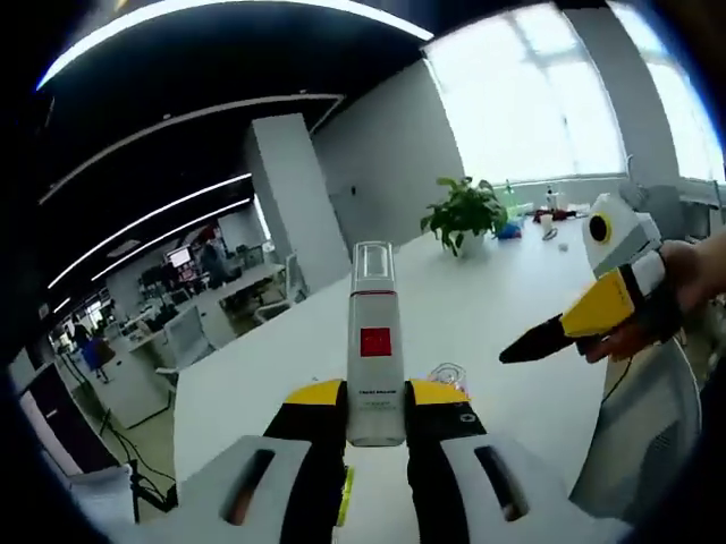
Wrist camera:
> How much jaw opening does the tall white bottle @ [374, 340] require?
About 2.5 centimetres.
> Between the round white worktop @ [477, 312] and the tall white bottle @ [374, 340], which is at greater depth?
The round white worktop.
> The green potted plant @ [463, 212] is how far from the camera?
About 89.8 centimetres.
